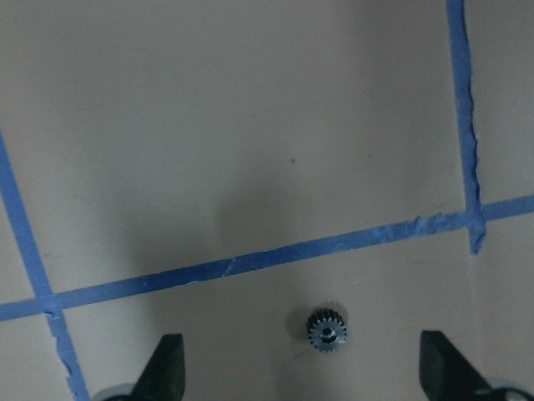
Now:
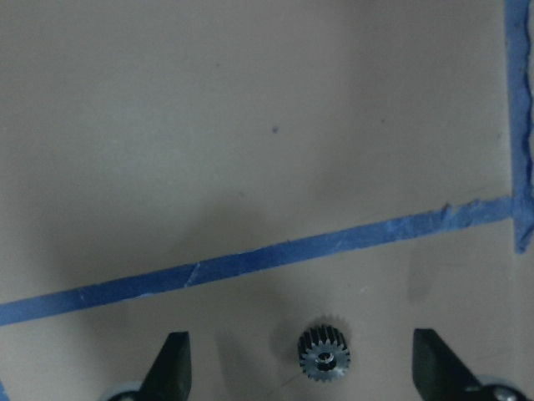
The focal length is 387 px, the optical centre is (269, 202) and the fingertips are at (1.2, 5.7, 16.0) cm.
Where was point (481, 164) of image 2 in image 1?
[442, 187]
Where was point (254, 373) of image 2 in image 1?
[273, 347]
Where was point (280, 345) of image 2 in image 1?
[293, 324]
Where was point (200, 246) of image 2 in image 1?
[235, 245]
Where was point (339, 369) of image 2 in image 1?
[338, 341]
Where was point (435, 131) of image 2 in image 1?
[408, 163]
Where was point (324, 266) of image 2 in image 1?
[327, 262]
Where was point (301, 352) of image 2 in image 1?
[309, 327]
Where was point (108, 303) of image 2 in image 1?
[165, 288]
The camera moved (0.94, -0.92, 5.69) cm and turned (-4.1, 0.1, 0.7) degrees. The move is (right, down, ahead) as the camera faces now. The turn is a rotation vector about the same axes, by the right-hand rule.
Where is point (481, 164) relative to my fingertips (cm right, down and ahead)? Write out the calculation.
Match in image 1: (442, 187)
Lens distortion: small
Corrected for the turn = (442, 187) rotated by (4.1, -0.1, -0.7) degrees = (442, 157)
Shift in x = 442 - 481 = -39 px
Pixels from centre = 442 - 269 = 173 px
Depth = (focal length * move right - pixels from centre * move ahead) / shift = (387 * 0.94 - 173 * 5.69) / (-39) = (363.78 - 984.37) / (-39) = -620.59 / (-39) = 15.9 cm
Right of the camera = (x - centre x) * depth / focal length = (481 - 269) * 15.9 / 387 = 8.7 cm
Down from the camera = (y - centre y) * depth / focal length = (164 - 202) * 15.9 / 387 = -1.6 cm
From the fingertips = (right, down, depth) - fingertips = (8.7, -1.6, 15.9) - (1.2, 5.7, 16.0) = (7.5, -7.3, -0.1) cm
Between the fingers? no
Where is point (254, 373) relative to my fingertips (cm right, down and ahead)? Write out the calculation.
Match in image 1: (273, 347)
Lens distortion: small
Corrected for the turn = (273, 347) rotated by (4.1, -0.1, -0.7) degrees = (274, 316)
Shift in y = 316 - 373 = -57 px
Pixels from centre = 316 - 202 = 114 px
Depth = (focal length * move down - pixels from centre * move ahead) / shift = (387 * (-0.92) - 114 * 5.69) / (-57) = (-356.04 - 648.66) / (-57) = -1004.7 / (-57) = 17.6 cm
Right of the camera = (x - centre x) * depth / focal length = (254 - 269) * 17.6 / 387 = -0.7 cm
Down from the camera = (y - centre y) * depth / focal length = (373 - 202) * 17.6 / 387 = 7.8 cm
From the fingertips = (right, down, depth) - fingertips = (-0.7, 7.8, 17.6) - (1.2, 5.7, 16.0) = (-1.9, 2.1, 1.6) cm
Between the fingers? no
